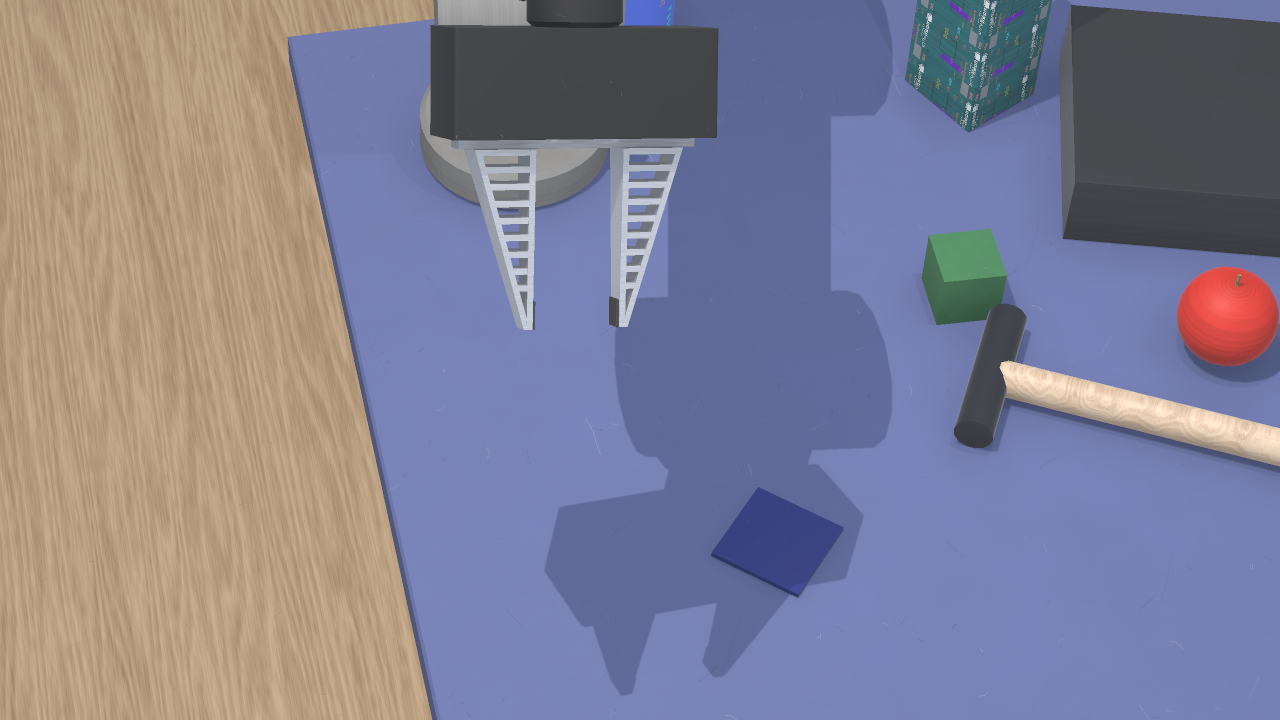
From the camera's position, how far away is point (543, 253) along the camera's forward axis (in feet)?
6.948

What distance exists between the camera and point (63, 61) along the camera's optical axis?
3.237 m

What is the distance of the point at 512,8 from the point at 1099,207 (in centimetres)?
43.8

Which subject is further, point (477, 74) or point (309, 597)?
point (309, 597)

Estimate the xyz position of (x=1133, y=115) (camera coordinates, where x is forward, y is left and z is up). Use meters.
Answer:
(2.149, -0.350, 0.174)

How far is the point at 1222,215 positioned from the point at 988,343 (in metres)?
0.206

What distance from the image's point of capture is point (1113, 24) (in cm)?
221.0

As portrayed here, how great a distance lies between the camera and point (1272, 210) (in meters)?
2.111

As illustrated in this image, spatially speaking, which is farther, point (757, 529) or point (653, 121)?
point (757, 529)

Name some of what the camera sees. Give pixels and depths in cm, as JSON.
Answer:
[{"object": "hammer", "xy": [1089, 400], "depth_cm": 202.2}, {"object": "tile", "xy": [777, 542], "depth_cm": 195.6}]

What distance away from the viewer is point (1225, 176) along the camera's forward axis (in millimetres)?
2113

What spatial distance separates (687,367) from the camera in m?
2.055

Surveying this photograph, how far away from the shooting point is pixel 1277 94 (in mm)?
2169

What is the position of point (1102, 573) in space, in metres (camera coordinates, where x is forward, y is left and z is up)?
(1.956, -0.299, -0.138)

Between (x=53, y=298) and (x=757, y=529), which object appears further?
(x=53, y=298)

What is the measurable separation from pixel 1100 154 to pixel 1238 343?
0.581 feet

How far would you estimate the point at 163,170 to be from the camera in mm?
3138

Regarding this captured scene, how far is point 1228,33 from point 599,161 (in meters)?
0.471
